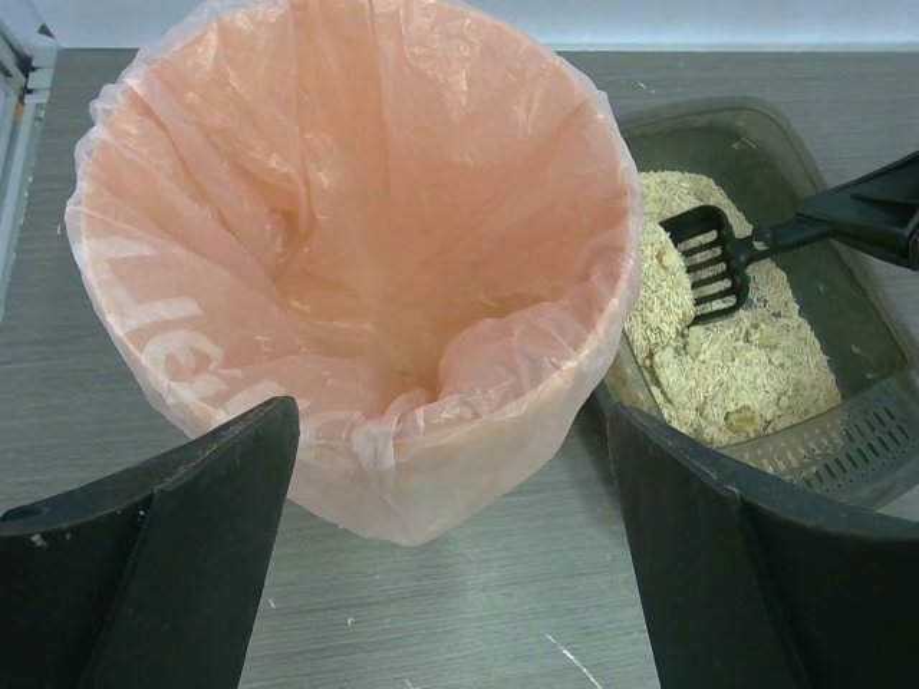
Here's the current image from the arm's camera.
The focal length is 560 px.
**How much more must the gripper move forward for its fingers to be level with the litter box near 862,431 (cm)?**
12.8cm

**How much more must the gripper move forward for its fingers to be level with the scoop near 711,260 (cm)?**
27.6cm

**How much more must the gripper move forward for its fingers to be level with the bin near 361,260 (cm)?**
22.3cm

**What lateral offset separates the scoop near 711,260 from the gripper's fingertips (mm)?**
215mm to the right

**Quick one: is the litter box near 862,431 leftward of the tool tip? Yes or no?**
no

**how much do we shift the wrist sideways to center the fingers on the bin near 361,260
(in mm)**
69mm to the left

